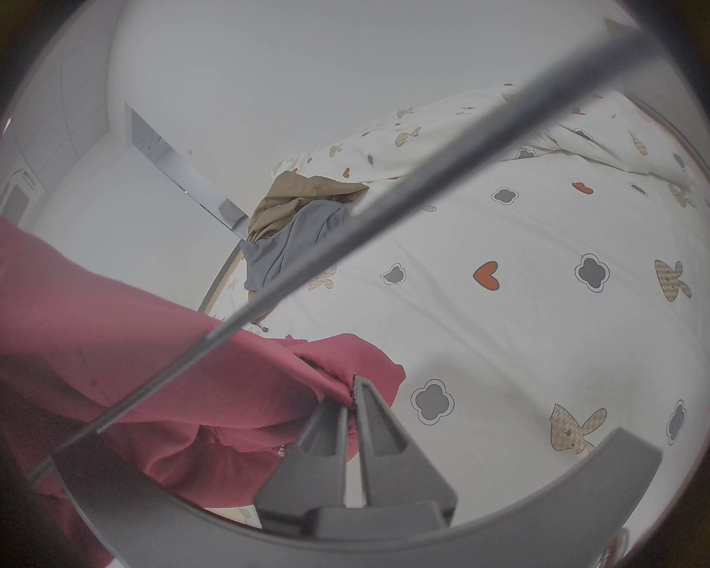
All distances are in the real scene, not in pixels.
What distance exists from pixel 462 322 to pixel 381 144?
1.889ft

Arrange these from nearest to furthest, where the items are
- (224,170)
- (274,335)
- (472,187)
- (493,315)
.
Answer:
1. (493,315)
2. (472,187)
3. (274,335)
4. (224,170)

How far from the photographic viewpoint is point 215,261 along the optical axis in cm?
246.6

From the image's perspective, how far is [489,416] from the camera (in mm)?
141

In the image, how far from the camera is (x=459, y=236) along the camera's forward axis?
0.903 feet

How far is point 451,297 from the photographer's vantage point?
0.232 m

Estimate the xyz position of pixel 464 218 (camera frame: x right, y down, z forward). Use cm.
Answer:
(18.5, -11.1, 28.7)

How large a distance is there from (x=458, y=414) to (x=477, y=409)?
0.020 metres

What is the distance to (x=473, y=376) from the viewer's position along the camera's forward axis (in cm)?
17.1

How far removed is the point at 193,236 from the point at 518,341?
340.4 cm

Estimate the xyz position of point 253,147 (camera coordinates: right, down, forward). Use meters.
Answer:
(-0.735, -0.988, 1.106)

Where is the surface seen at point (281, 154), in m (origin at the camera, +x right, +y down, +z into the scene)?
(-0.498, -0.883, 1.108)

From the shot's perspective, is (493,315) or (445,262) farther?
(445,262)

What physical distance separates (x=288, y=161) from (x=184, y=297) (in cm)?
248.2

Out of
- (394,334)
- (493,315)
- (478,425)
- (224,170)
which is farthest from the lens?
(224,170)

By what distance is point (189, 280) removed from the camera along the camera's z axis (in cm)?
220.1

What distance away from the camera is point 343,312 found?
32.6 cm

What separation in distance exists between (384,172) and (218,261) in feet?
9.505

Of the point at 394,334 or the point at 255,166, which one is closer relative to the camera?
the point at 394,334

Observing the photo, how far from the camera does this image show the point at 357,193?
1.791 feet

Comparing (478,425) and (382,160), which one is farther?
(382,160)

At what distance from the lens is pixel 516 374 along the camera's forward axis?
0.146 metres

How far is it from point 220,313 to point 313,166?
77.6 centimetres
